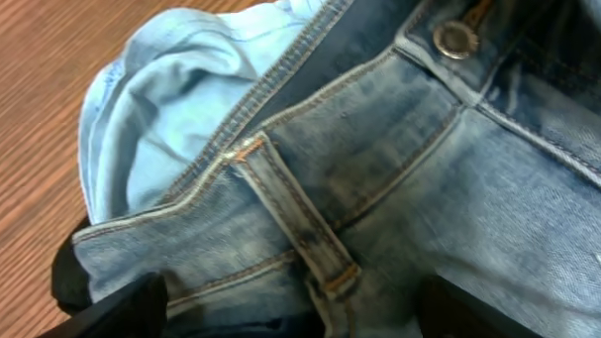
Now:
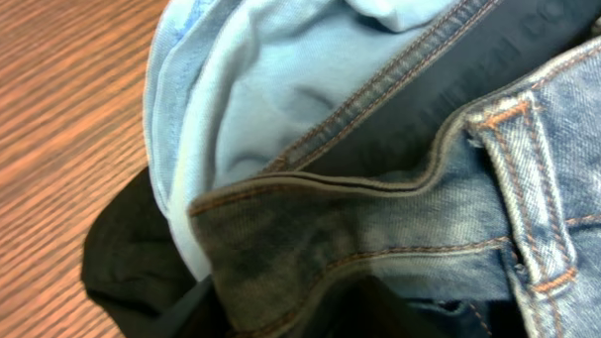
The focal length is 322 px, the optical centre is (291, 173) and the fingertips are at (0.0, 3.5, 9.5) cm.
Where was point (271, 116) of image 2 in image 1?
[170, 159]
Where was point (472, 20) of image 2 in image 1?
[296, 65]
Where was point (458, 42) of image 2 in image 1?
[284, 84]
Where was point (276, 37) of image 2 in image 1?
[164, 100]
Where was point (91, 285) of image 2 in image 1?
[61, 298]
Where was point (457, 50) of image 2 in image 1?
[286, 89]
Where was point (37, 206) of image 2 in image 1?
[23, 245]
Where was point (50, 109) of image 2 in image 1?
[26, 174]
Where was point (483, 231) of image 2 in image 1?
[272, 246]
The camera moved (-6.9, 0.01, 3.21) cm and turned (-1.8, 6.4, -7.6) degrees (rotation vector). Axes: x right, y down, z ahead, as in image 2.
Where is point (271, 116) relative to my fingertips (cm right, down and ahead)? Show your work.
In image 1: (170, 159)
Lens distortion: small
Without the rotation = (170, 159) rotated by (1.8, -6.4, 7.6) degrees = (131, 129)
Parallax in x = 131 − 271 = -140 px
Pixels from centre = 131 − 291 = -160 px
Depth = (focal length × move right − pixels from centre × move ahead) / parallax = (322 × (-6.9) − (-160) × 3.21) / (-140) = (-2221.8 − (-513.6)) / (-140) = -1708.2 / (-140) = 12.2 cm
Right of the camera = (x − centre x) × depth / focal length = (271 − 291) × 12.2 / 322 = -0.8 cm
Down from the camera = (y − centre y) × depth / focal length = (116 − 173) × 12.2 / 322 = -2.2 cm
From the fingertips = (right, down, depth) − fingertips = (-0.8, -2.2, 12.2) − (0.0, 3.5, 9.5) = (-0.8, -5.7, 2.7) cm
Between the fingers? no
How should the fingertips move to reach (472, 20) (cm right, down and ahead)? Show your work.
In image 1: (296, 65)
Lens distortion: small
Without the rotation = (296, 65) rotated by (1.8, -6.4, 7.6) degrees = (275, 53)
Parallax in x = 275 − 472 = -197 px
Pixels from centre = 275 − 291 = -16 px
Depth = (focal length × move right − pixels from centre × move ahead) / parallax = (322 × (-6.9) − (-16) × 3.21) / (-197) = (-2221.8 − (-51.36)) / (-197) = -2170.44 / (-197) = 11.0 cm
Right of the camera = (x − centre x) × depth / focal length = (472 − 291) × 11.0 / 322 = 6.2 cm
Down from the camera = (y − centre y) × depth / focal length = (20 − 173) × 11.0 / 322 = -5.2 cm
From the fingertips = (right, down, depth) − fingertips = (6.2, -5.2, 11.0) − (0.0, 3.5, 9.5) = (6.2, -8.7, 1.5) cm
Between the fingers? no
